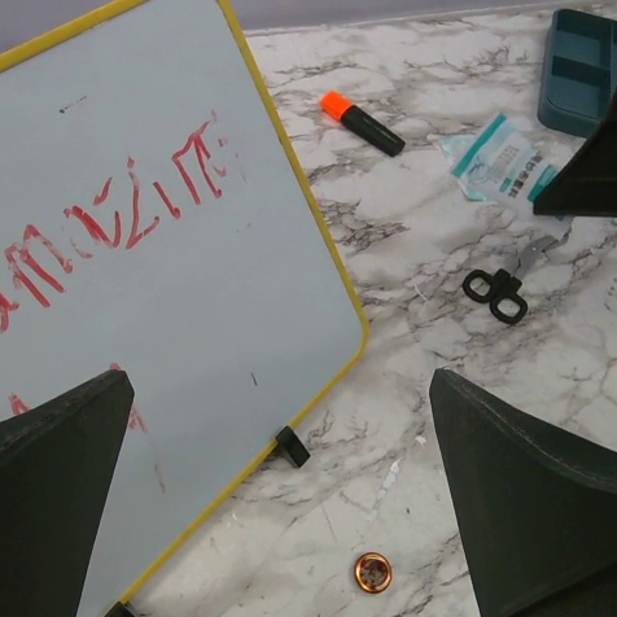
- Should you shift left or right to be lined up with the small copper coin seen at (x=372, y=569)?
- Right, that's it.
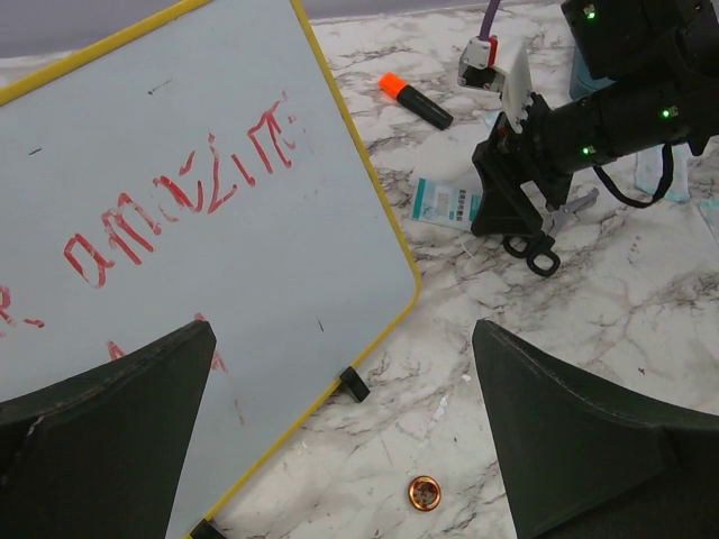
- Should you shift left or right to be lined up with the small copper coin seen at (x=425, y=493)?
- Right, that's it.
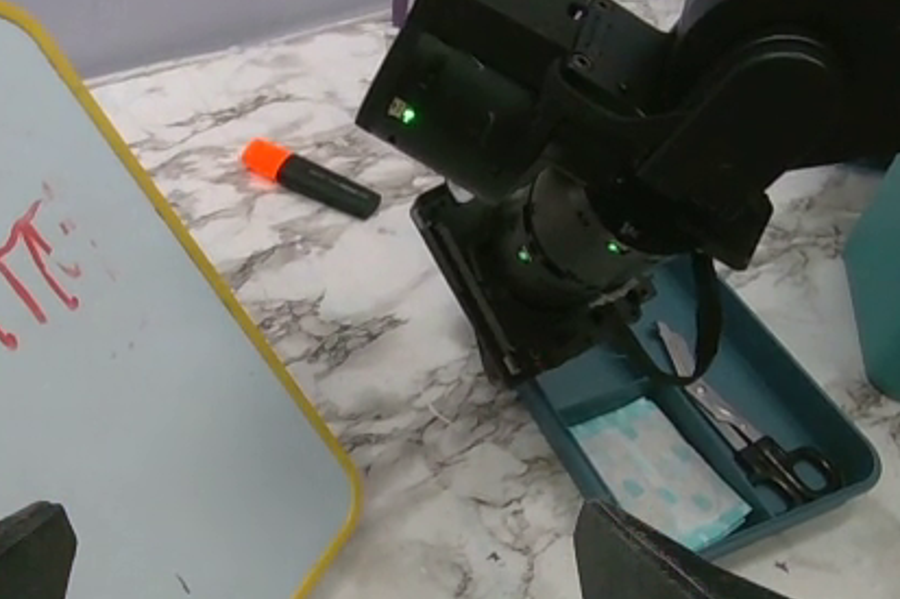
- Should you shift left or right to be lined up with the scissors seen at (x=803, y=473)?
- Right, that's it.
